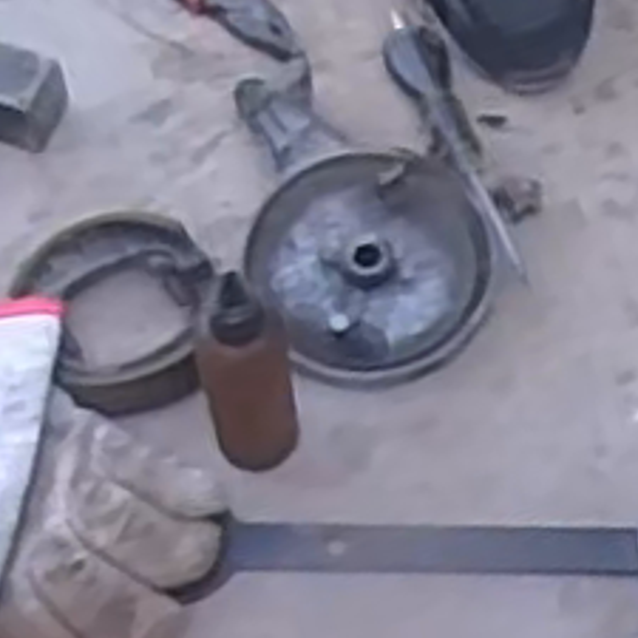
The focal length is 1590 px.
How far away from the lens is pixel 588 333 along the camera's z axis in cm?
78.4

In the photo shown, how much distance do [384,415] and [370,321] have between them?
4.6 cm

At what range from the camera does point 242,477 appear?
0.750 m

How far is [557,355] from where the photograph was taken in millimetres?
780

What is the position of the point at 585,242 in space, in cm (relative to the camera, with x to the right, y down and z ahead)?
(13.6, -3.9, 80.9)

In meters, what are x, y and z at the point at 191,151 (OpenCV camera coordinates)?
(-0.065, -0.086, 0.849)

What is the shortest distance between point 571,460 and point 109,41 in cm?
33.7

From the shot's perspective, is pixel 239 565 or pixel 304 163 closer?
pixel 239 565

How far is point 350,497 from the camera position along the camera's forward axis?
744 mm

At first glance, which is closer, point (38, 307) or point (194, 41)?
point (38, 307)

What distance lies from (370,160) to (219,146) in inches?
3.46

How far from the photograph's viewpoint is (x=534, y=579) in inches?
28.63

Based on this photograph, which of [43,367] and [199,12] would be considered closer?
[43,367]

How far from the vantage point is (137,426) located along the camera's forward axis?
0.748 m

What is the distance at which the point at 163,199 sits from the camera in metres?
0.836

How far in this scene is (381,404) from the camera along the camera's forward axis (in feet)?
2.539

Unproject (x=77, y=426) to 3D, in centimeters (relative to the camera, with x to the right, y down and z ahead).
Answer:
(-11.0, 5.0, 74.0)

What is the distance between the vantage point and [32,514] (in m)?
0.720

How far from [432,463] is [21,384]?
0.634ft

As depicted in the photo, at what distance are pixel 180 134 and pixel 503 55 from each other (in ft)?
0.569

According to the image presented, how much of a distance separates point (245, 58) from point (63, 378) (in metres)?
0.214
